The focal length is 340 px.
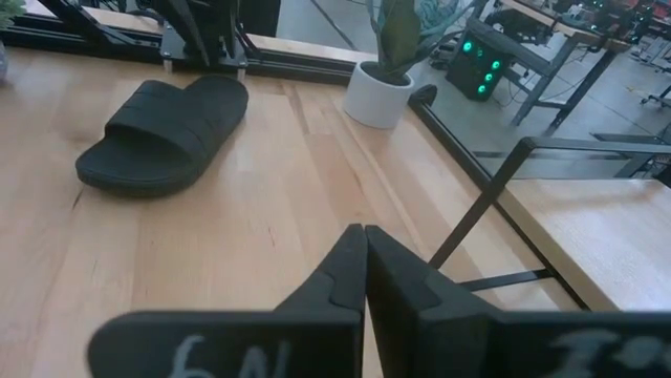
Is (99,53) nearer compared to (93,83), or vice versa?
(93,83)

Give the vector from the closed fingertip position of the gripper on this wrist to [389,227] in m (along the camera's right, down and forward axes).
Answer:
(0.052, 0.025, 0.270)

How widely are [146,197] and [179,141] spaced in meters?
0.061

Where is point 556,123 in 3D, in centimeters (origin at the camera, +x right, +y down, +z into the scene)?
(225.9, -65.7, 341.3)

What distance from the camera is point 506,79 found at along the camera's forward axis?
3.410 m

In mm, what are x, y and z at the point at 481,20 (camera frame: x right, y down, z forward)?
(1533, -1727, 3476)

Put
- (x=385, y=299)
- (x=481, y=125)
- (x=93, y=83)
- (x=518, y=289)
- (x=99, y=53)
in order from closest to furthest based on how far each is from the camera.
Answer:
1. (x=385, y=299)
2. (x=518, y=289)
3. (x=93, y=83)
4. (x=99, y=53)
5. (x=481, y=125)

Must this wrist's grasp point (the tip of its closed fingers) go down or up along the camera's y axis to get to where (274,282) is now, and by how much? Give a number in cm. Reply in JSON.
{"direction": "down", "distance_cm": 6.2}

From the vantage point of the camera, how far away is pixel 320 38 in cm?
292.0

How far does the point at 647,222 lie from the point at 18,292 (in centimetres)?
43.9

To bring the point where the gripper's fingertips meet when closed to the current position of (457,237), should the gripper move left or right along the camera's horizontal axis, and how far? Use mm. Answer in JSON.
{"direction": "right", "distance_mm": 85}

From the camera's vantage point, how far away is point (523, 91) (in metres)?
3.320

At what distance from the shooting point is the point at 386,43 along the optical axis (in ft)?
1.557

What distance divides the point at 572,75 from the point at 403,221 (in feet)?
12.603

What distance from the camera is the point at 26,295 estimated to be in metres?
0.231

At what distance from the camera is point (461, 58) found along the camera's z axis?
3.452 metres

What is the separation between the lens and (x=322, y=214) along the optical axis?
0.367 meters

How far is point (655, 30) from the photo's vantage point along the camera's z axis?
2934mm

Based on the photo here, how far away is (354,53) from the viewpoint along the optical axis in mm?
772

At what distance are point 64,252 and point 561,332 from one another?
1.062 feet

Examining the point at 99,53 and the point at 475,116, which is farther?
the point at 475,116

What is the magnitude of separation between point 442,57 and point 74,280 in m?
4.014

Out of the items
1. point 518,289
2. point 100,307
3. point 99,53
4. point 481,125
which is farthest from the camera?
point 481,125

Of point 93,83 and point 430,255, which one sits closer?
point 430,255

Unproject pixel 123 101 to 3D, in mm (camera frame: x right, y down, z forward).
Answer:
(-260, -108, 419)

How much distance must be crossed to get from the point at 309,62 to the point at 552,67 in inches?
121.03

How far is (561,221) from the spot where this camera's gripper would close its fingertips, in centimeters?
16.3
